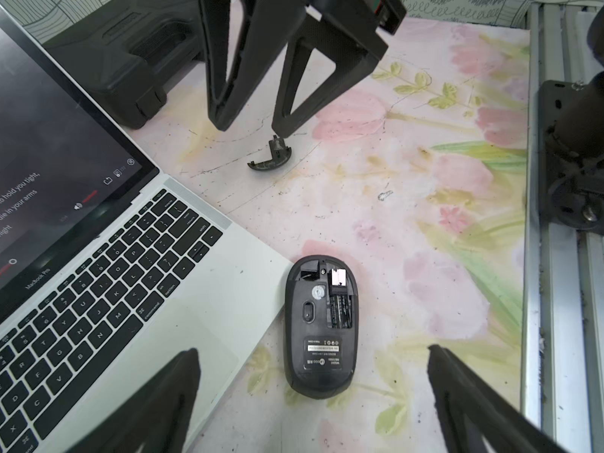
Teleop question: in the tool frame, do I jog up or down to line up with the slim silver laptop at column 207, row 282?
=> For pointing at the slim silver laptop at column 207, row 282, the required vertical shift in gripper coordinates is down.
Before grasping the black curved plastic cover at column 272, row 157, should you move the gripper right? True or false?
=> false
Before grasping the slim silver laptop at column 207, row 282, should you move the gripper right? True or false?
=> false
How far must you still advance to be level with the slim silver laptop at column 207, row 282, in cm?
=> 12.4 cm forward.
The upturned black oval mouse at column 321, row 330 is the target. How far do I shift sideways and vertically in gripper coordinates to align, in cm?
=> The sideways and vertical offset from the gripper's axis to the upturned black oval mouse at column 321, row 330 is 0.6 cm right and 6.6 cm down.
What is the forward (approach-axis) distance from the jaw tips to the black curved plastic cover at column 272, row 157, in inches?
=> The black curved plastic cover at column 272, row 157 is 9.9 in ahead.
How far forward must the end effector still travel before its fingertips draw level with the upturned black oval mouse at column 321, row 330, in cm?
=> 7.2 cm.
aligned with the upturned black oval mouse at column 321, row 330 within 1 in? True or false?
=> false
